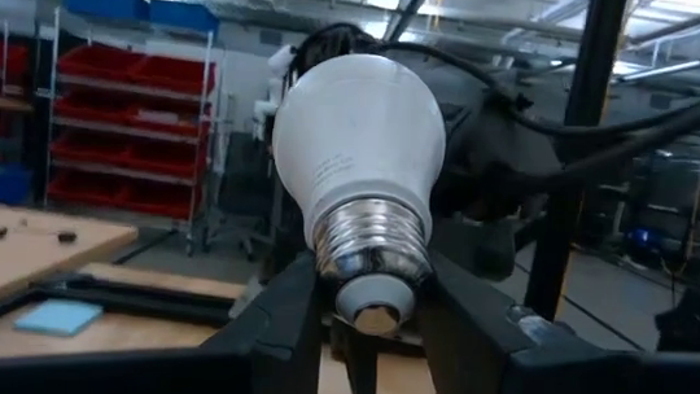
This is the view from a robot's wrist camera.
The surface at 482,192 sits 0.27 meters from the camera.
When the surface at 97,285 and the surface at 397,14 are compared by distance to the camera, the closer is the surface at 97,285.
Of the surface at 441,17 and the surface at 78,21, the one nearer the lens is the surface at 78,21.
